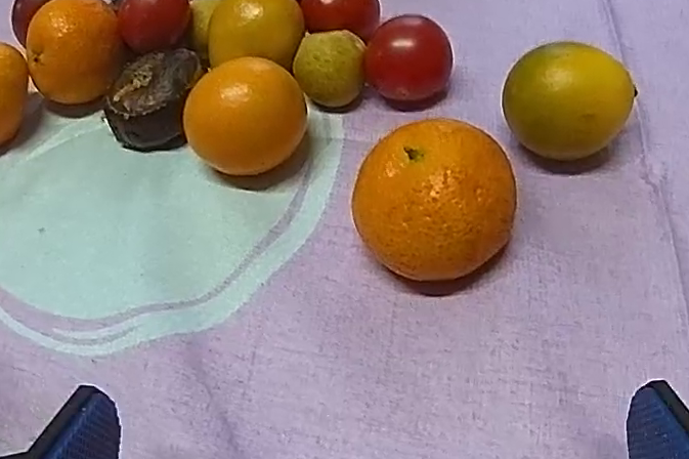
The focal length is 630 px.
Question: If this photo were flipped vertically, which side would the yellow-green citrus be on, right or left?
[A] left
[B] right
Answer: B

Question: Which side edge of the image, right or left, would the yellow-green citrus reach if pushed sideways along the longest route out?
[A] left
[B] right
Answer: A

